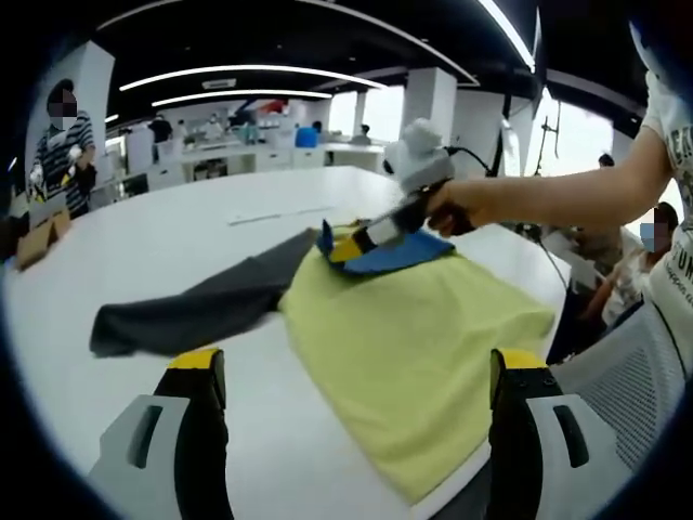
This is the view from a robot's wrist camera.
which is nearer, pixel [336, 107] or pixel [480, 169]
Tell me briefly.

Closer: pixel [480, 169]

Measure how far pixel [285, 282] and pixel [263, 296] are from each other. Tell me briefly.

1.7 inches

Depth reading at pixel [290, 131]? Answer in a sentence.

Its depth is about 85.8 inches.

